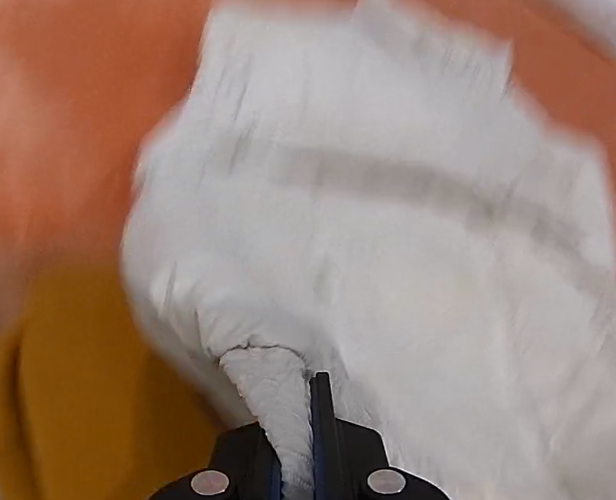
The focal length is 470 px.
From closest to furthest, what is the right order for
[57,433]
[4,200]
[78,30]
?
1. [57,433]
2. [4,200]
3. [78,30]

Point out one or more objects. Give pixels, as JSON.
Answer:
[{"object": "jacket", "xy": [377, 219]}]

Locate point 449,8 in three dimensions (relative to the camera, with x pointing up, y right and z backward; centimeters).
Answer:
(40.6, 23.8, -69.0)

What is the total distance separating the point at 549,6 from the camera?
93.6 centimetres

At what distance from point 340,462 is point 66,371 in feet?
0.775

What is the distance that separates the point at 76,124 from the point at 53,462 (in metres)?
0.270

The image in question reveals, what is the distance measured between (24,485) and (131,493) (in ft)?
0.227

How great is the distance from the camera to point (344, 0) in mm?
582

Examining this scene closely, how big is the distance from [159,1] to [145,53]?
9.8 cm

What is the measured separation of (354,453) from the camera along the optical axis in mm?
89

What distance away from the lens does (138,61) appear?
0.399m

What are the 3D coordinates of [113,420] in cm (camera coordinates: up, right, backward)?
(-10.3, -11.9, -25.6)

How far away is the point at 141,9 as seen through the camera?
0.435 metres

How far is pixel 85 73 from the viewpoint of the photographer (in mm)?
379

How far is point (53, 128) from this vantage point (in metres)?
0.348

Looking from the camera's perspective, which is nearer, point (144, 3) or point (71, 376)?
point (71, 376)

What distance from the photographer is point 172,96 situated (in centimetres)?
39.2

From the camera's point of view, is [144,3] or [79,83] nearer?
[79,83]
